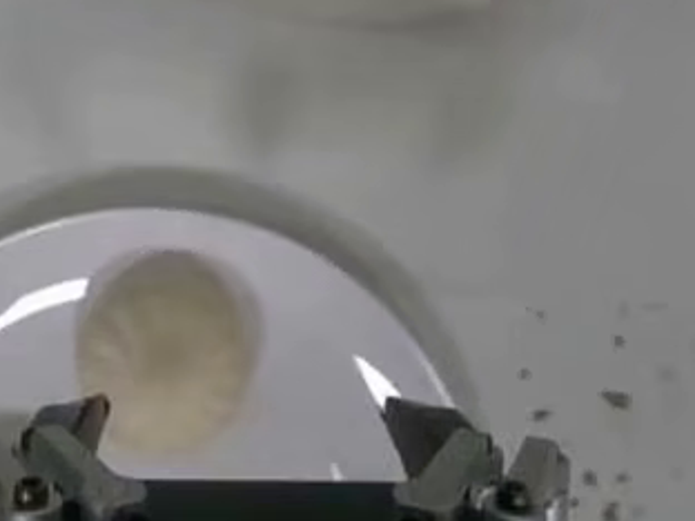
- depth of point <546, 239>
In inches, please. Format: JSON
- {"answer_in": 15.0}
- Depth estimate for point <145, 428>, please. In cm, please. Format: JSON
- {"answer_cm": 32.5}
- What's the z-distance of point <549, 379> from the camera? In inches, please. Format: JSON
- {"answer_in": 14.9}
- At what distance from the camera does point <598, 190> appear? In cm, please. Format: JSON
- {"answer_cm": 39.0}
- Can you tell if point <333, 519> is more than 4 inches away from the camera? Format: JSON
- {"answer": true}
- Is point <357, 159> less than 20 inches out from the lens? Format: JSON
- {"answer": true}
